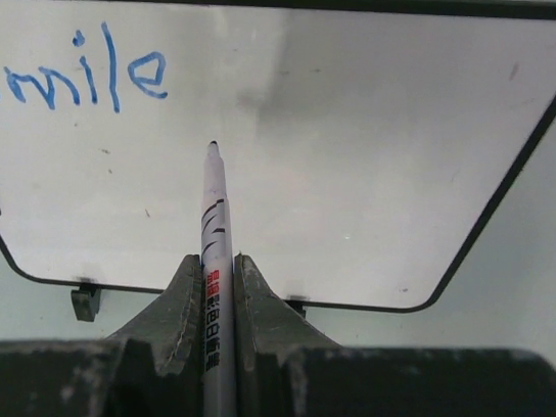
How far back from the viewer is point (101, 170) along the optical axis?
0.236 meters

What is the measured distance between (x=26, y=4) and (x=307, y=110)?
13.2cm

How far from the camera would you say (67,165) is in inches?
9.21

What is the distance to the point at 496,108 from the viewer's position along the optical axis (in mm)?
210

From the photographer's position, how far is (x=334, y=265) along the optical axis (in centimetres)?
28.9

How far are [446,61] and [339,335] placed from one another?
0.700 ft

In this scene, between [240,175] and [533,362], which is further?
[240,175]

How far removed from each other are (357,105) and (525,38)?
0.069 m

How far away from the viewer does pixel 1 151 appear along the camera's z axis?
0.227 m

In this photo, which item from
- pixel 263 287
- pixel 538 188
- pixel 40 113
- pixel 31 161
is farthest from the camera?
pixel 538 188

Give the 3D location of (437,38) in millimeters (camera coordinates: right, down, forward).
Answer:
(64, -69, 188)

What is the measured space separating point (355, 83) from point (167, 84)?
0.086 metres

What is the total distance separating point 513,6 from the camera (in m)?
0.182

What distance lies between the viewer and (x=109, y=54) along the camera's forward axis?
0.626 feet

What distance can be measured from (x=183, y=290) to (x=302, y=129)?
134mm

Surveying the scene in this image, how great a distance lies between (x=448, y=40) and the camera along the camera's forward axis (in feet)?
0.619

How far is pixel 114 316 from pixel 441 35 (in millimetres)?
283

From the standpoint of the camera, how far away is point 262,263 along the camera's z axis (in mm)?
289

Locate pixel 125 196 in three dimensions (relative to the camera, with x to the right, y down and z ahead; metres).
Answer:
(-0.090, -0.007, 0.250)

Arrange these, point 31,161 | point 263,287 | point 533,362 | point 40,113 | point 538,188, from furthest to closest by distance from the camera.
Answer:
point 538,188 > point 31,161 > point 40,113 > point 263,287 > point 533,362

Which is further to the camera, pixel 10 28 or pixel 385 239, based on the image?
pixel 385 239

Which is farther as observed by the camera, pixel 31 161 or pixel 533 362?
pixel 31 161

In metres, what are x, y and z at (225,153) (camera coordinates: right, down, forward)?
(-0.028, -0.028, 0.229)
